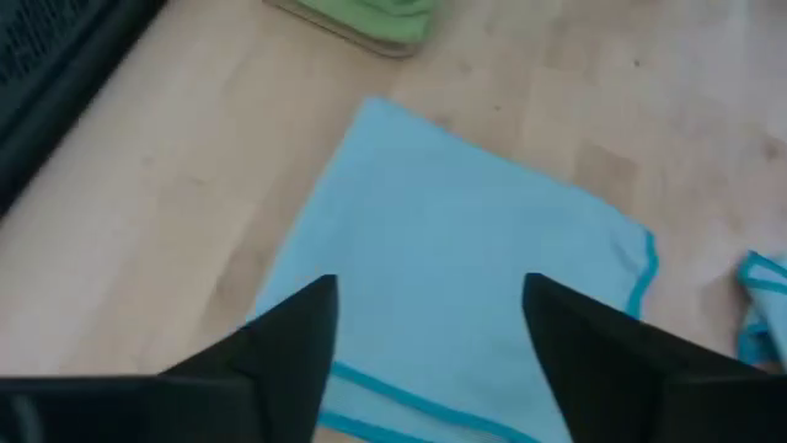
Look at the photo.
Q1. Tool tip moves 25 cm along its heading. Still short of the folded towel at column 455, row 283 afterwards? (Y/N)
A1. N

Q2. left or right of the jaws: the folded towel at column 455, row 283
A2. right

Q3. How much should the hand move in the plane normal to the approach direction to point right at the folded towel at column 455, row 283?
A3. 2.6 cm right and 6.3 cm down

